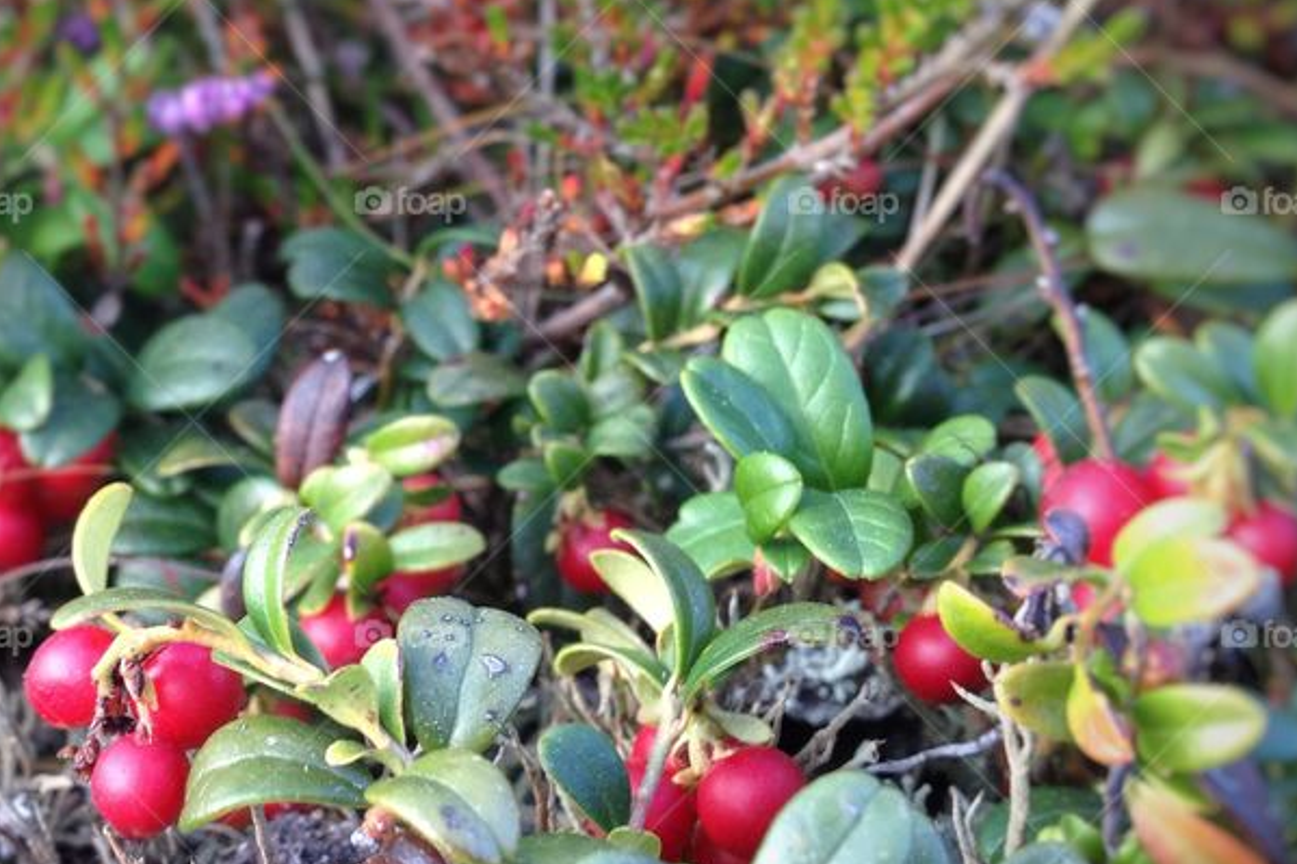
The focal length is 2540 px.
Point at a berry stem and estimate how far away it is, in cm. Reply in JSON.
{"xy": [1059, 308], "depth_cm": 22.3}
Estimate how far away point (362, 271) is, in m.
0.246
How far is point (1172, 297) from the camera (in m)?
0.256
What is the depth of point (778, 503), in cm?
19.4
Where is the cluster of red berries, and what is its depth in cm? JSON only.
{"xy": [1155, 483], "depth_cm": 21.2}
